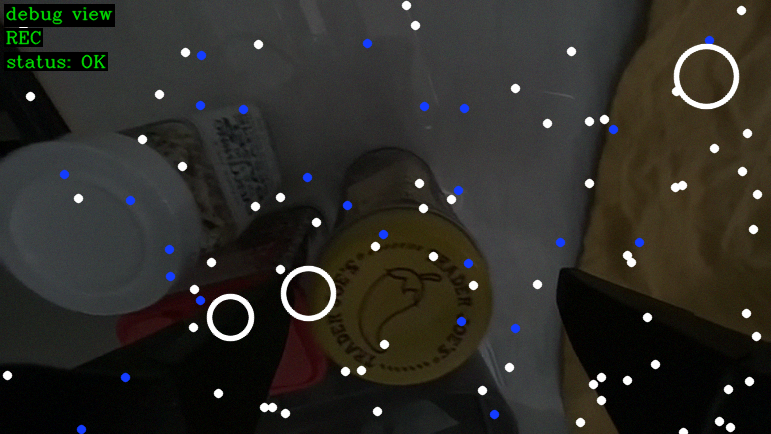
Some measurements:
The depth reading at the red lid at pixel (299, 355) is fourteen centimetres.
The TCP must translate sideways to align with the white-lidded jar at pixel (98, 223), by eight centimetres to the left.
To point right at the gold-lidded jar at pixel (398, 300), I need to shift one centimetre to the left and zero centimetres down.
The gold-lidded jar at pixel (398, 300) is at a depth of ten centimetres.
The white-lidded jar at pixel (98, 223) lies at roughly nine centimetres from the camera.
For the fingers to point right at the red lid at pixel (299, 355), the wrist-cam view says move down.
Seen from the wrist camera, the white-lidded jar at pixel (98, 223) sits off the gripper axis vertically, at two centimetres up.
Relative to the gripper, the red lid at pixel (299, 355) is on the left.
